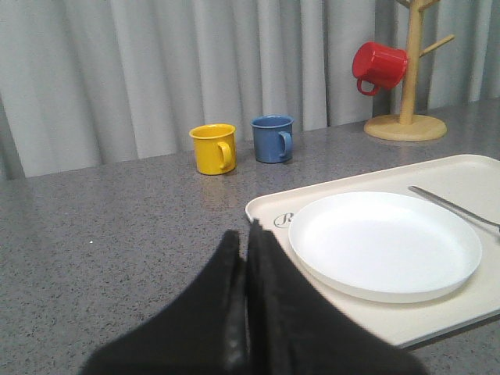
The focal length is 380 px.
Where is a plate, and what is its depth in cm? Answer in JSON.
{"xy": [377, 246], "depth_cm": 40.4}
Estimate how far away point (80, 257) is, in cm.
44.1
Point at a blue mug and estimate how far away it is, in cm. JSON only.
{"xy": [273, 144], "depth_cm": 64.6}
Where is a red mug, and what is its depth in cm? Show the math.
Location: (379, 64)
Endpoints: (352, 63), (401, 77)
Size in the image = sqrt((401 - 352)^2 + (77 - 63)^2) = 51 px
Actual size ≈ 9.3 cm
Distance = focal length * actual size / size in the image = 380 * 9.3 / 51 = 69.3 cm
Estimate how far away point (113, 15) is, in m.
0.646
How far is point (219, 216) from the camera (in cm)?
50.2
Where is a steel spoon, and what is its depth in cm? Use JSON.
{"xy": [416, 189], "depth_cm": 52.2}
